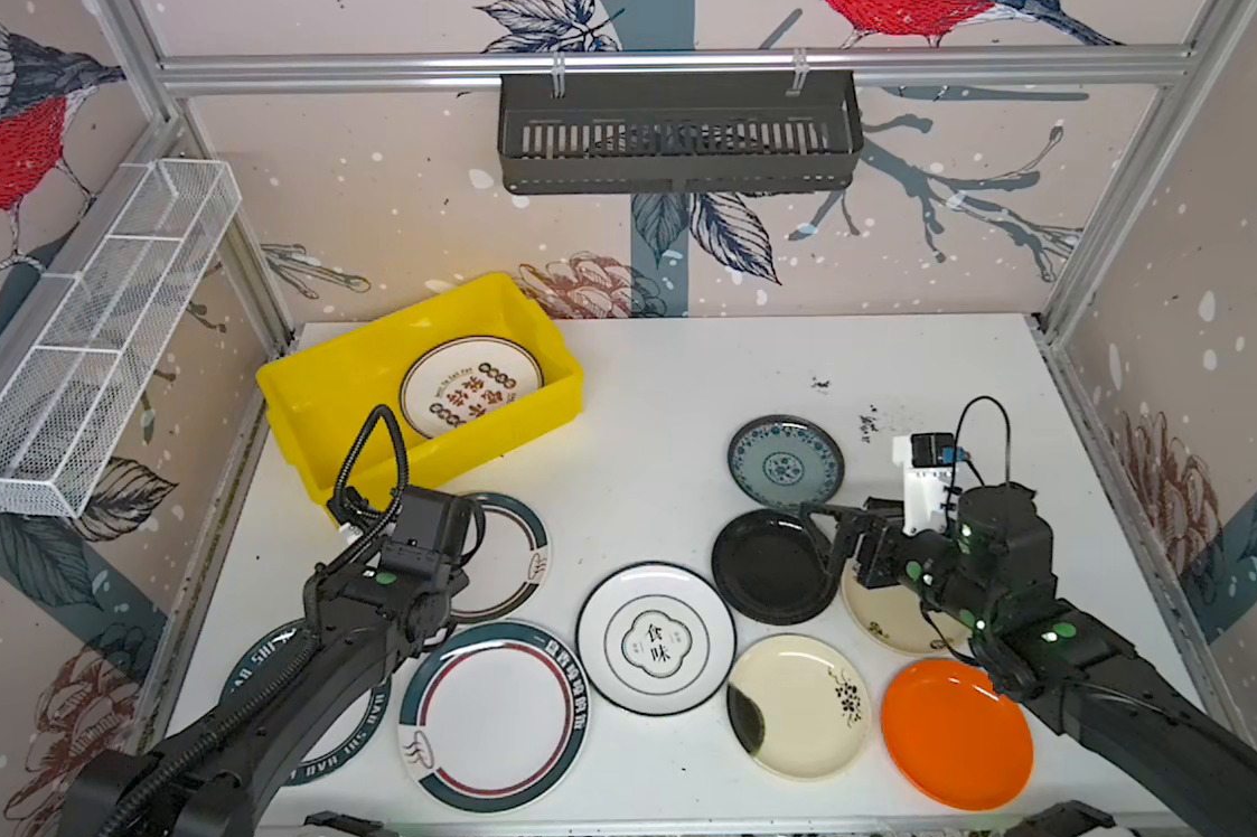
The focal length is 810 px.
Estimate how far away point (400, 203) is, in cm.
114.5
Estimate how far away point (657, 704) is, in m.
0.861
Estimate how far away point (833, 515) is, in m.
0.745
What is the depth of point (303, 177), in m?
1.104
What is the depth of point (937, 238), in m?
1.188
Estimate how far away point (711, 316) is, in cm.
128.2
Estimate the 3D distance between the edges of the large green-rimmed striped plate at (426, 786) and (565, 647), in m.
0.191
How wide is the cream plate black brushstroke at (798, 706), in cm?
15.7
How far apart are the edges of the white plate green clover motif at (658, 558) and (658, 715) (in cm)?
17.6
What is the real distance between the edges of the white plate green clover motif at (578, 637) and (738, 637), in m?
0.179
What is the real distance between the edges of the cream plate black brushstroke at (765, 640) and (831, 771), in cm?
14.1
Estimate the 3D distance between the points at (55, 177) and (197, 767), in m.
0.672
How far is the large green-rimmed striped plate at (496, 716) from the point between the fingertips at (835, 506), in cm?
41.7
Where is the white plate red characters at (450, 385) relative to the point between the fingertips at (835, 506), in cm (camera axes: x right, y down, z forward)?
-46.3, -12.7, 33.7
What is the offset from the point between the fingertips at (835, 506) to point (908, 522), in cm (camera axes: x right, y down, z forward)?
4.1, 0.1, -9.5
